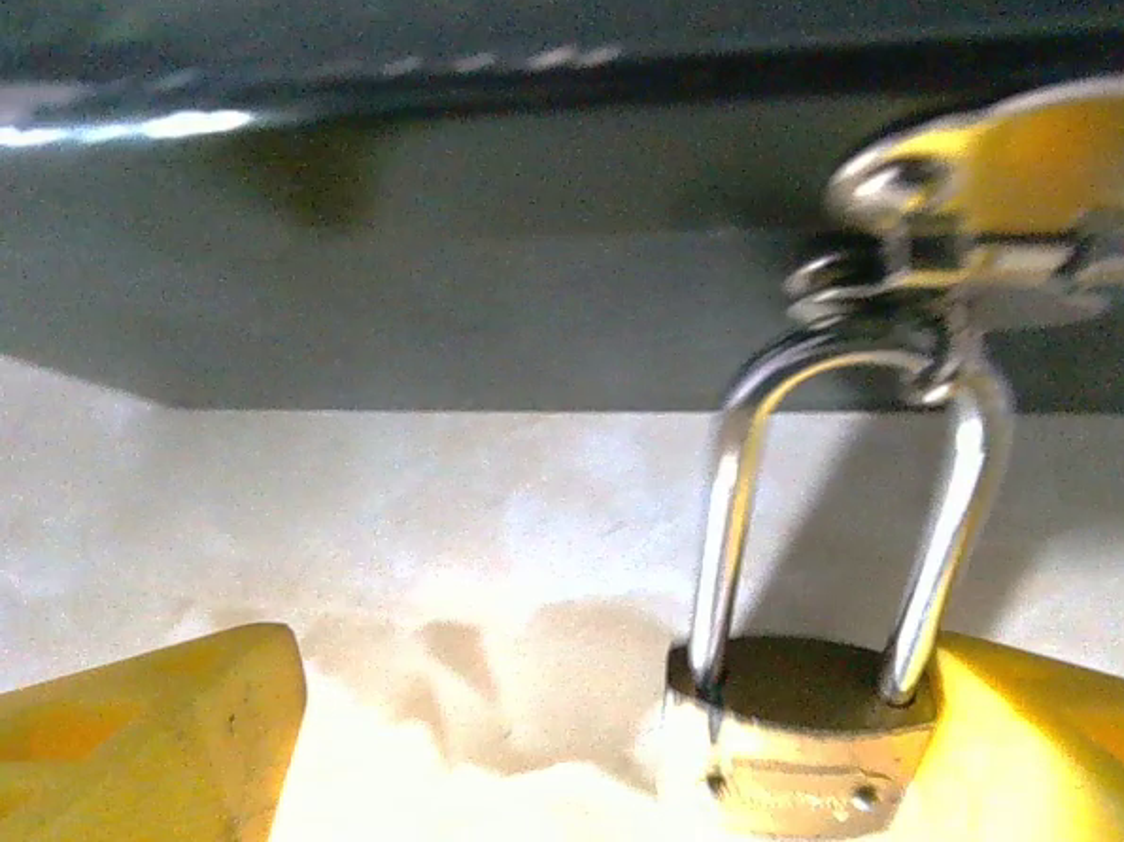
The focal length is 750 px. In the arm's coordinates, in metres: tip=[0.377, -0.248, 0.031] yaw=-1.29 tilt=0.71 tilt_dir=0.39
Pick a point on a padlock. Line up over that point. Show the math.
Padlock: at (817, 744)
Going straight down, the gripper lands at: (608, 653)
Gap right in the picture ≈ 0.025 m
Gap up in the picture ≈ -0.007 m
Picture right, in the arm's axes = (cos(yaw), sin(yaw)) = (cos(-1.29), sin(-1.29)) = (0.277, -0.961)
Picture up, in the arm's axes = (-sin(yaw), cos(yaw)) = (0.961, 0.277)
Move = gap right · picture right + gap up · picture up = 0.025 · (0.277, -0.961) + (-0.007) · (0.961, 0.277) = (0.000, -0.026) m
New position = tip + move = (0.377, -0.248) + (0.000, -0.026) = (0.377, -0.274) m
Length of the move = √(0.000² + (-0.026)²) = 0.026 m
Lined up before the move (within 0.02 m)? 0.026 ≥ 0.02, so no
